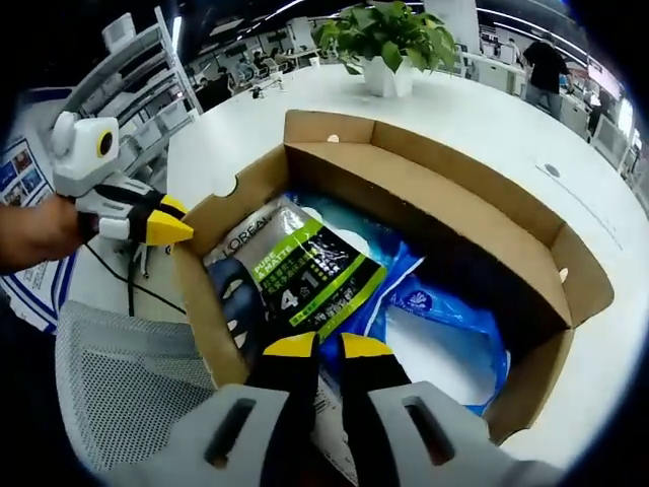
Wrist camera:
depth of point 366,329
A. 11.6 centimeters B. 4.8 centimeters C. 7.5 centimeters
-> A
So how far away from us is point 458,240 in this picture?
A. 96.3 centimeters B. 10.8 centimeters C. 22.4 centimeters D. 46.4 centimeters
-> B
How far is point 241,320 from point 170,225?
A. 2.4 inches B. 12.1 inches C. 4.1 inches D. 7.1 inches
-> C
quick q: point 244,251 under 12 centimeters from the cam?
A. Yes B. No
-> B
